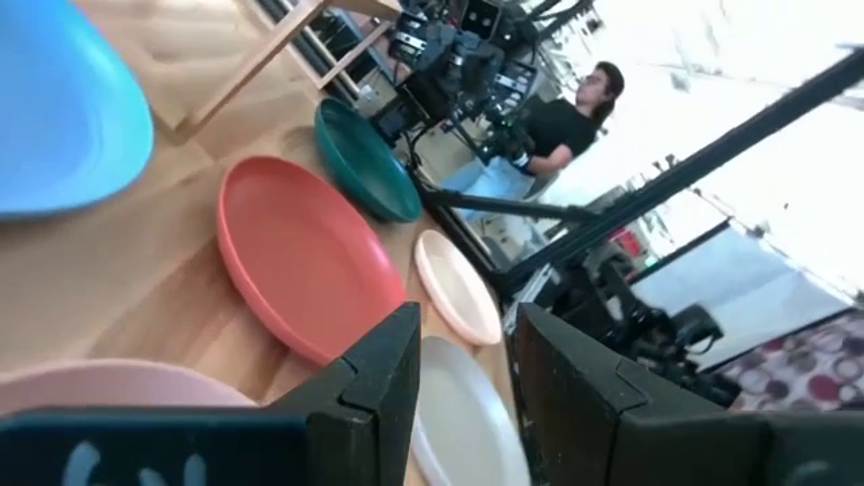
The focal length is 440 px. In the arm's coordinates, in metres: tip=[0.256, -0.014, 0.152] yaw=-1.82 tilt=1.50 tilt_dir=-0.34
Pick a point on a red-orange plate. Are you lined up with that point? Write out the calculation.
Red-orange plate: pixel (316, 278)
Spot straight below the gripper: below the image
Offset right in the image ≈ 0.029 m
Offset up in the image ≈ 0.230 m
Image right, in the arm's axes = (cos(yaw), sin(yaw)) = (cos(-1.82), sin(-1.82)) = (-0.247, -0.969)
Image up, in the arm's axes = (-sin(yaw), cos(yaw)) = (0.969, -0.247)
Move = offset right × image right + offset up × image up = 0.029 × (-0.247, -0.969) + 0.230 × (0.969, -0.247) = (0.216, -0.085) m
Goal = tip + move = (0.256, -0.014) + (0.216, -0.085) = (0.472, -0.099) m
Distance to move = √(0.216² + (-0.085)²) = 0.232 m
Lined up (within 0.02 m)? 0.232 ≥ 0.02, so no
